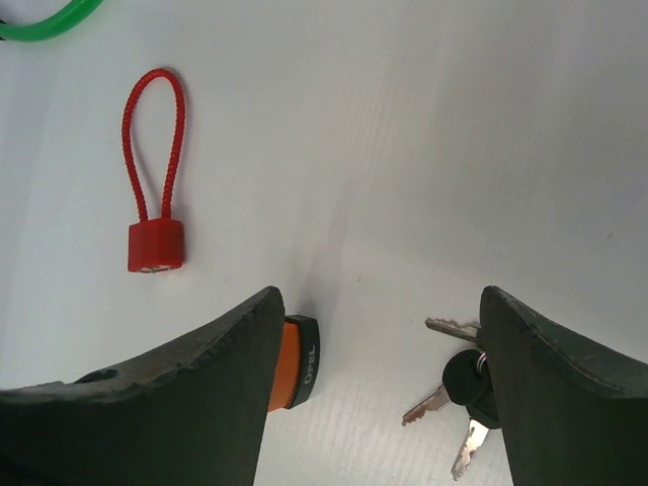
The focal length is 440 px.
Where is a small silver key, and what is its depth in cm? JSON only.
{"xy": [436, 400], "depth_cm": 20.5}
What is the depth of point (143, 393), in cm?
6.5
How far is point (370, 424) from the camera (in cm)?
21.9
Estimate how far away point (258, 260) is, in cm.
25.6
